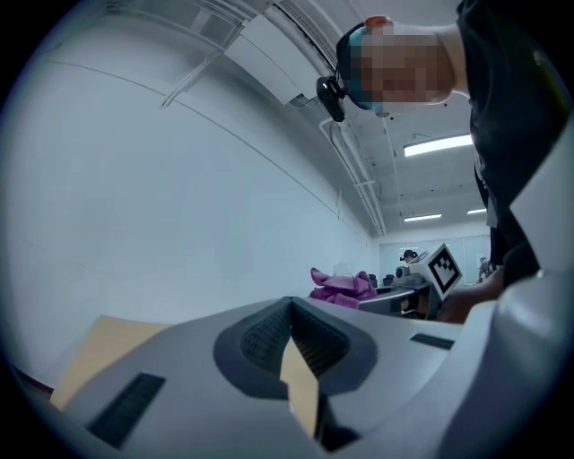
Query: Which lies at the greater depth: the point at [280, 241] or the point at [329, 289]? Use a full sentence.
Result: Of the point at [280, 241] and the point at [329, 289], the one farther from the camera is the point at [280, 241].
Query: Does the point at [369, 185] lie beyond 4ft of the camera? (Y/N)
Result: Y
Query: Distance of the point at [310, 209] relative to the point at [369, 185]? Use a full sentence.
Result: Between the point at [369, 185] and the point at [310, 209], the distance is 4.9ft.
